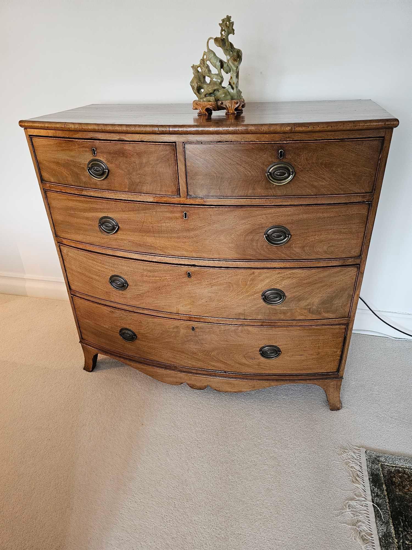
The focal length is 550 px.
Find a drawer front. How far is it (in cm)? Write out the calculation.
Position in the image: (213, 229)
Endpoints: (53, 220), (363, 236)
Size in the image = √((363 − 53)² + (236 − 220)²) = 310 px
Actual size ≈ 90.7 cm
Distance = focal length × actual size ÷ size in the image = 550 × 90.7 ÷ 310 = 160.9 cm
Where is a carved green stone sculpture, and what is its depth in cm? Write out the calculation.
Position in the image: (215, 80)
Endpoints: (213, 110), (226, 15)
Size in the image = √((226 − 213)² + (110 − 15)²) = 96 px
Actual size ≈ 28.2 cm
Distance = focal length × actual size ÷ size in the image = 550 × 28.2 ÷ 96 = 161.6 cm
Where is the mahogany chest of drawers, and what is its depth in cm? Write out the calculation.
Position in the image: (214, 235)
Endpoints: (47, 210), (365, 254)
Size in the image = √((365 − 47)² + (254 − 210)²) = 321 px
Actual size ≈ 96.5 cm
Distance = focal length × actual size ÷ size in the image = 550 × 96.5 ÷ 321 = 165.3 cm
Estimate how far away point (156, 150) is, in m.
1.52
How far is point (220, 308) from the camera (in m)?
1.71
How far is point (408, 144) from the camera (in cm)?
187.8
